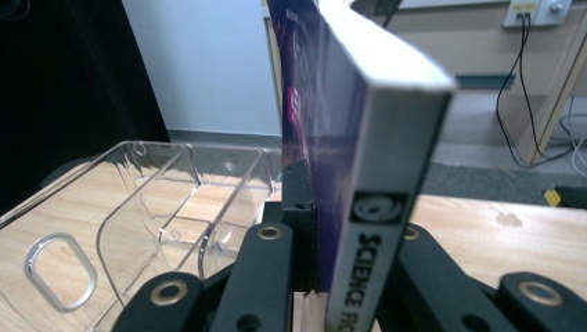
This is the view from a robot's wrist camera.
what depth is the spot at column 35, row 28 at It's roughly 125.6 centimeters from the lens.
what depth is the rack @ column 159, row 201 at It's roughly 30.7 centimeters from the lens.
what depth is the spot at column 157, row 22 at It's roughly 151.3 centimeters from the lens.
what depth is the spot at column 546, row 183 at It's roughly 128.4 centimeters from the lens.
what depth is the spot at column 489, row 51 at It's roughly 113.0 centimeters from the lens.
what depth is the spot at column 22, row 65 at It's roughly 124.1 centimeters from the lens.
